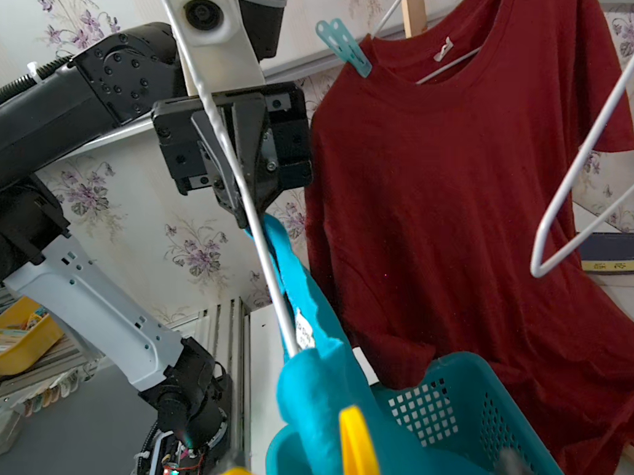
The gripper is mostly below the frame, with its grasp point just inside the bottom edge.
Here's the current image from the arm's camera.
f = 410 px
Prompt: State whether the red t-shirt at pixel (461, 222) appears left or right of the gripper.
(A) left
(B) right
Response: (B) right

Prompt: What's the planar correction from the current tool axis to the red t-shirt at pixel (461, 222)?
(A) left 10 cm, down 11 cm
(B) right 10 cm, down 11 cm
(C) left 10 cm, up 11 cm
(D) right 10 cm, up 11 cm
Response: (B) right 10 cm, down 11 cm

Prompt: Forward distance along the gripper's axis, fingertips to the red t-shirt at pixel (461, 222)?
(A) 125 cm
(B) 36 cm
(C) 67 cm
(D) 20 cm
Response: (B) 36 cm

